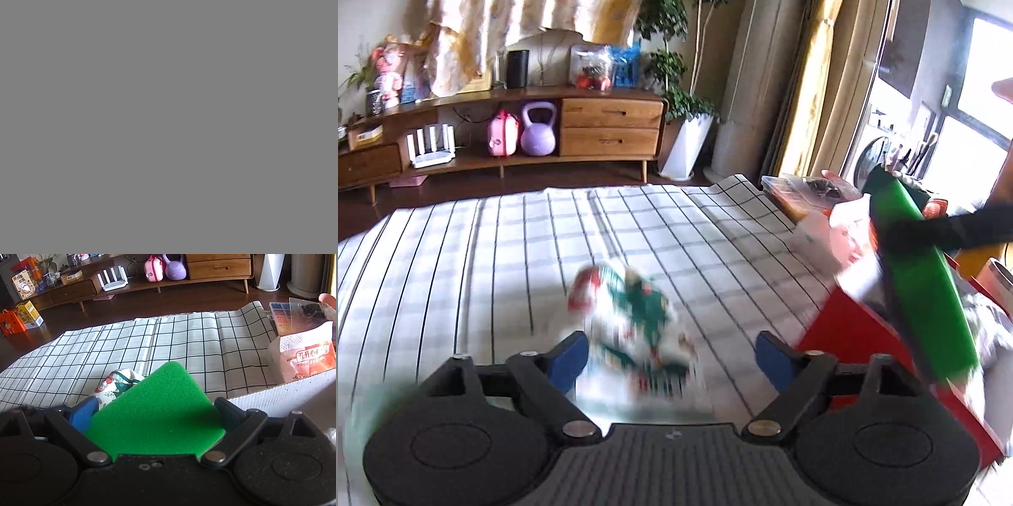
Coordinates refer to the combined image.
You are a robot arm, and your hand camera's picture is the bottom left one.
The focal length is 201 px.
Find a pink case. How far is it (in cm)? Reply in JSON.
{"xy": [153, 267], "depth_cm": 147.0}
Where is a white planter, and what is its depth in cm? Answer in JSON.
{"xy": [271, 263], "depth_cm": 122.8}
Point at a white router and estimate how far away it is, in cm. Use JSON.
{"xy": [115, 286], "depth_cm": 170.5}
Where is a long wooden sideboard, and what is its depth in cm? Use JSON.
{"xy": [217, 258], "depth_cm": 130.5}
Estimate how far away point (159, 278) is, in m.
1.532
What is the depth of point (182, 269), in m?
1.433
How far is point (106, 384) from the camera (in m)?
0.344
